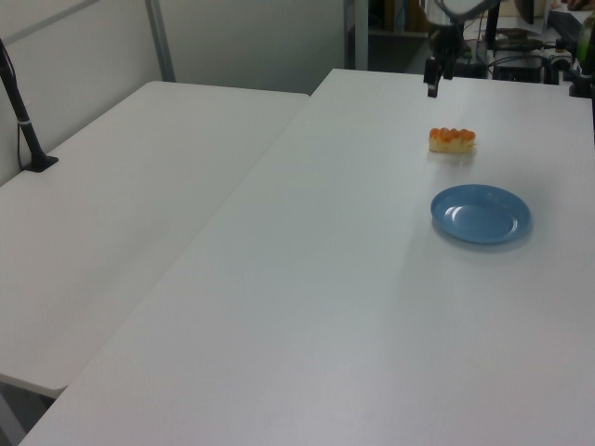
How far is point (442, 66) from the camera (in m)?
1.261
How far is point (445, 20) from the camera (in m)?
1.174
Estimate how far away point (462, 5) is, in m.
1.032
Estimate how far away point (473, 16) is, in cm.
104.8
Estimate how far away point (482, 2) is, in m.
1.015
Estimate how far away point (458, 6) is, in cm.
103.8
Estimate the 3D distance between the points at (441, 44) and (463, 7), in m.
0.182
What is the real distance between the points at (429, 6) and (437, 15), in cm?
2.9
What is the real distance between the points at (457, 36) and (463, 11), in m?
0.172
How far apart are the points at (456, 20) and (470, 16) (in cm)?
13.0
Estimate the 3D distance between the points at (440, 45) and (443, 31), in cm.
3.2
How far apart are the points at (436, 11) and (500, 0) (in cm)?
19.1
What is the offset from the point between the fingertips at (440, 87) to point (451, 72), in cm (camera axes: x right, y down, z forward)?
2.9, -3.7, 1.0
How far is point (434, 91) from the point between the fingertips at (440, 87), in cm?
5.5
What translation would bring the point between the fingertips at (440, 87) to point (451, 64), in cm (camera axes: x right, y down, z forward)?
2.6, -5.4, -0.2
